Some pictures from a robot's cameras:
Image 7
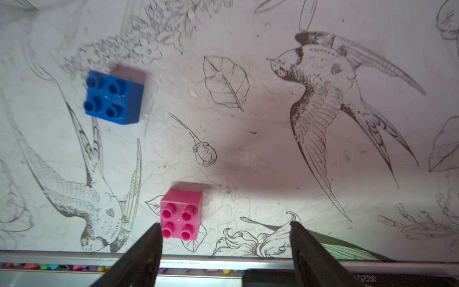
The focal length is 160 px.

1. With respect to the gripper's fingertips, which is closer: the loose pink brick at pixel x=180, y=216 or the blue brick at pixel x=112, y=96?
the loose pink brick
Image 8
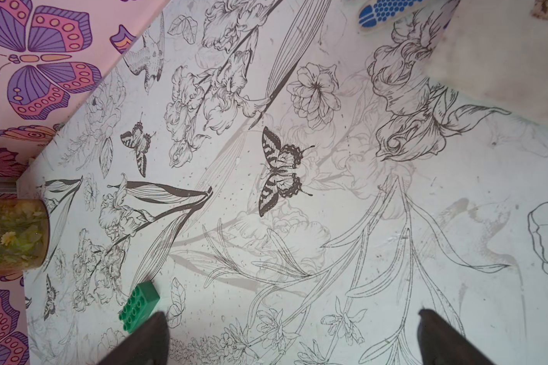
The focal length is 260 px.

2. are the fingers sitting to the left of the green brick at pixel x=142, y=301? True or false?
false
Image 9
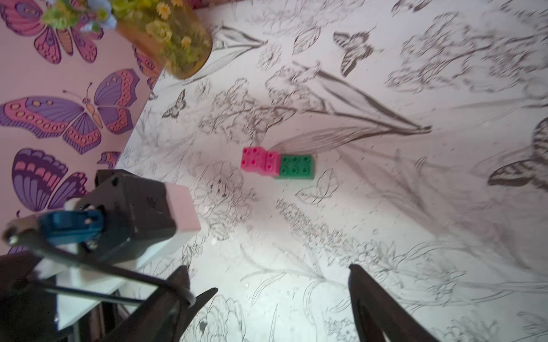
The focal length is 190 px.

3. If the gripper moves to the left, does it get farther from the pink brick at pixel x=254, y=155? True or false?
false
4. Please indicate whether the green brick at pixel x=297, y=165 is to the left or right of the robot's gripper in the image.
right
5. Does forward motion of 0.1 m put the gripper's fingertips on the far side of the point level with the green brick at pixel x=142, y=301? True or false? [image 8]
false
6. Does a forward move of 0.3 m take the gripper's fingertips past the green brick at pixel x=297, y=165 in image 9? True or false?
true
